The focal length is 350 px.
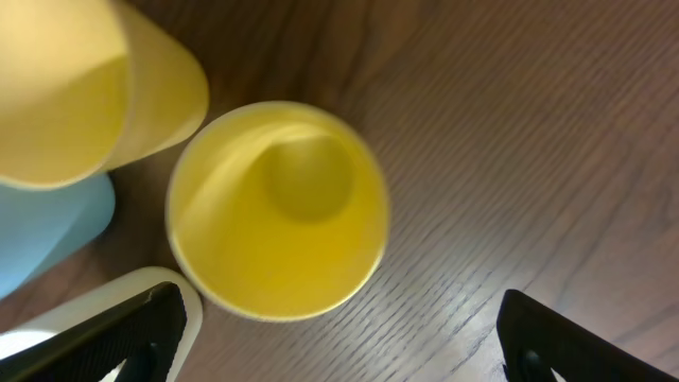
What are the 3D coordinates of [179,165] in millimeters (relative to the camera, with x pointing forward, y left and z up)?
(115, 53, 8)

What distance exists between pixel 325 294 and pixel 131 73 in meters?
0.100

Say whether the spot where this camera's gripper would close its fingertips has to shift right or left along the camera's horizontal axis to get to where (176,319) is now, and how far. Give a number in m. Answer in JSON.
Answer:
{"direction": "left", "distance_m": 0.043}

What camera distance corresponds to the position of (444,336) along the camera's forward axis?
213 mm

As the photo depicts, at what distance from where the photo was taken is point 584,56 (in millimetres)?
178

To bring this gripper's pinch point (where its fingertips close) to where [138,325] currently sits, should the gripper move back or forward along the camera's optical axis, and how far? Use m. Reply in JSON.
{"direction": "back", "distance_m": 0.019}

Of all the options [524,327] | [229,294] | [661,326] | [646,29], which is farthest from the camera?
[661,326]

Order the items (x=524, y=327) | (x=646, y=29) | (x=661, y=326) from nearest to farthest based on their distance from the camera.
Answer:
(x=524, y=327)
(x=646, y=29)
(x=661, y=326)

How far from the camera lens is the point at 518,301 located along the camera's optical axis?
0.084m

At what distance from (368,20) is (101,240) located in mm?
206

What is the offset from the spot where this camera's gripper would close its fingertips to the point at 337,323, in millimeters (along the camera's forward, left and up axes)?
(120, -1, -49)

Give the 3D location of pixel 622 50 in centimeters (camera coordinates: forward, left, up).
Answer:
(17.6, -14.8, 7.2)

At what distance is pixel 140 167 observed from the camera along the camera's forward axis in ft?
0.664

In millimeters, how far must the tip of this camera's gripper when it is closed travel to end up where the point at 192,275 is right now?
59

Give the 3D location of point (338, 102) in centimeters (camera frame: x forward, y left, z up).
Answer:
(18.9, -0.1, 4.8)

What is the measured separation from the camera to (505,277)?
0.203 meters

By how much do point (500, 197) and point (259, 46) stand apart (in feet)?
0.518

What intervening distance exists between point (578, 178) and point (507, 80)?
69mm

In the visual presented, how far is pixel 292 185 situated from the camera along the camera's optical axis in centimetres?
19.8

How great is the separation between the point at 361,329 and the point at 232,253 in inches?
4.39

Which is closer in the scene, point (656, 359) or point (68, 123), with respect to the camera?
point (68, 123)

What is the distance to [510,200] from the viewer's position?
194mm

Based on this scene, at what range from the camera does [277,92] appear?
19.0 cm

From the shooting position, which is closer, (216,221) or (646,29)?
(216,221)

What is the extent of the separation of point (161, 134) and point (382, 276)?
141 mm

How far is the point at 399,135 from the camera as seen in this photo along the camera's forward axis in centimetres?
19.1

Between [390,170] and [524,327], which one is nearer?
[524,327]
